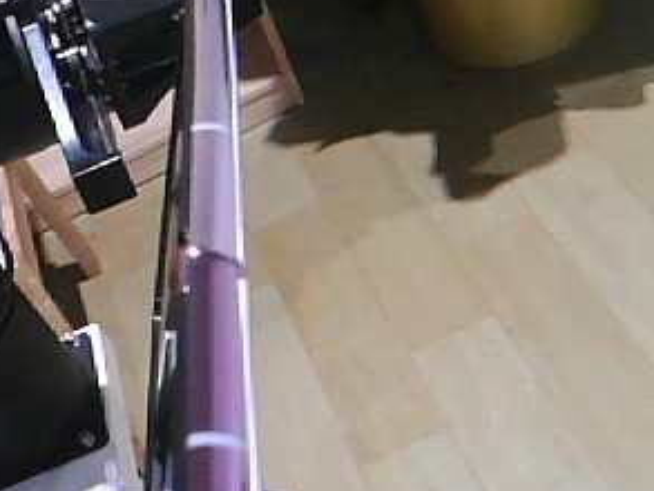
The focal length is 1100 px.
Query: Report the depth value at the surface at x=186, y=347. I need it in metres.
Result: 0.11 meters
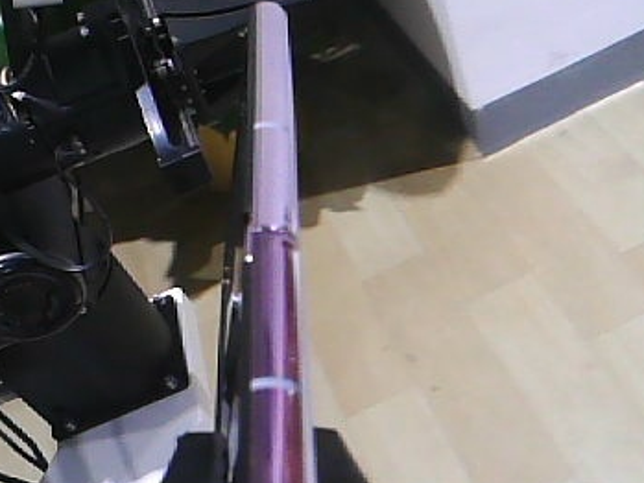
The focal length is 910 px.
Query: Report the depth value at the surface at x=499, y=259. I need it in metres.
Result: 1.56 meters
